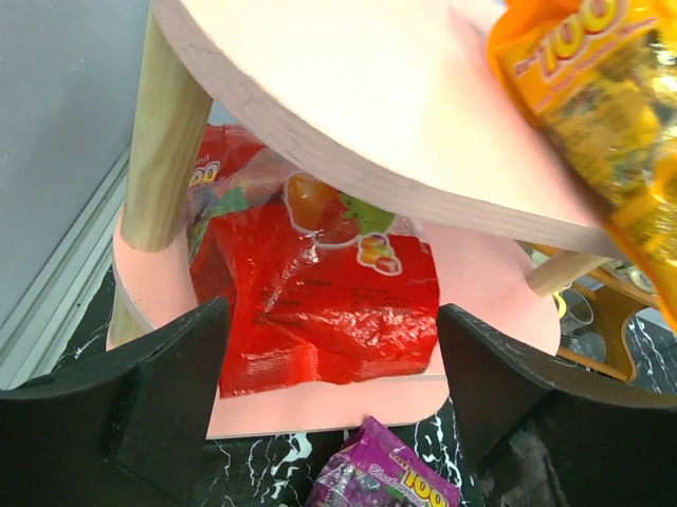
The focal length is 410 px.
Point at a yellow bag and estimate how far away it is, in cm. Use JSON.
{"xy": [586, 68], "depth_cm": 15.2}
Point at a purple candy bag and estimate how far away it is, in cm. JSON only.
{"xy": [374, 470], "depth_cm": 37.0}
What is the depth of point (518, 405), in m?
0.088
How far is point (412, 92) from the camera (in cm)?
14.0
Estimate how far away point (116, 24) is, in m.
0.416
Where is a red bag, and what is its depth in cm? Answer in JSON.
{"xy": [332, 293], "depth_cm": 22.6}
